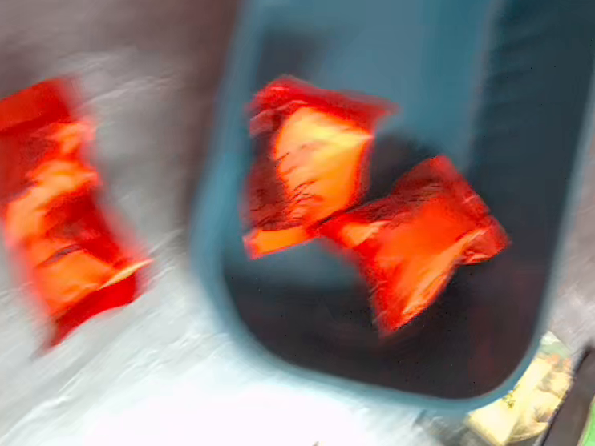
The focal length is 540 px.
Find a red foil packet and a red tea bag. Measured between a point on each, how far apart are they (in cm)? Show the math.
Red foil packet: at (314, 130), depth: about 20.8 cm
Red tea bag: at (427, 231), depth: about 23.5 cm
Difference across the image: about 6.4 cm
Depth difference = 23.5 - 20.8 = 2.7 cm
Distance = sqrt(difference across the image^2 + depth difference^2) = sqrt(6.4^2 + 2.7^2) = 6.9 cm
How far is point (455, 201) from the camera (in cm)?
24.4
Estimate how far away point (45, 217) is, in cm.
19.0
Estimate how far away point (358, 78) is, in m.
0.271
